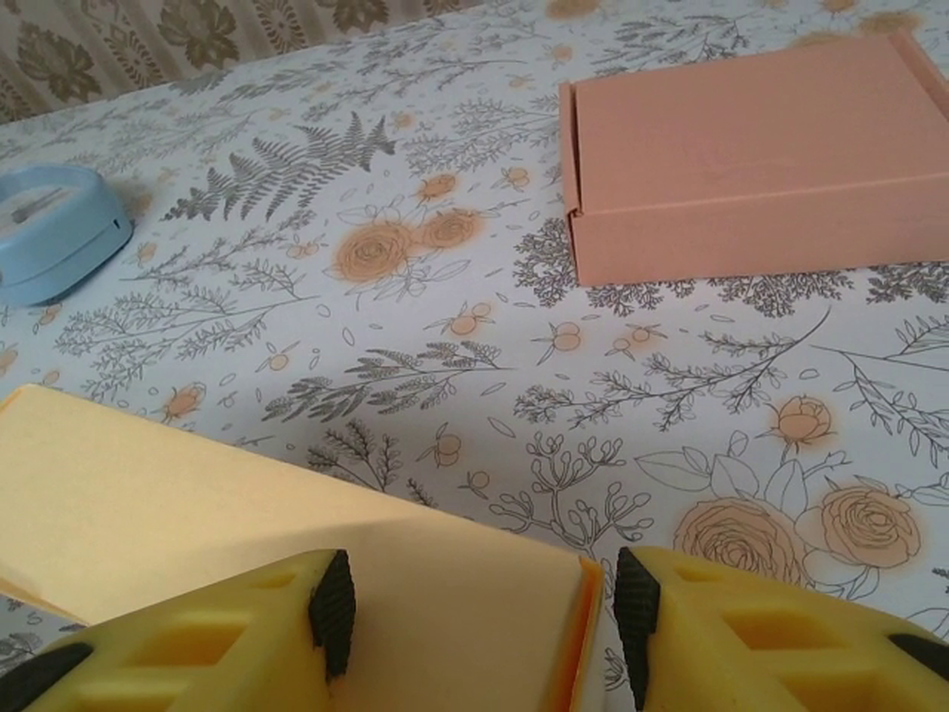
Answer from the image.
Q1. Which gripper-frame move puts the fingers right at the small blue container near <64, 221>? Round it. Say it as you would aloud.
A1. Nine inches to the left; zero inches up; ten inches forward

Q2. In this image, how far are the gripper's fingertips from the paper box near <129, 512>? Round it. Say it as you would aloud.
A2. Three inches

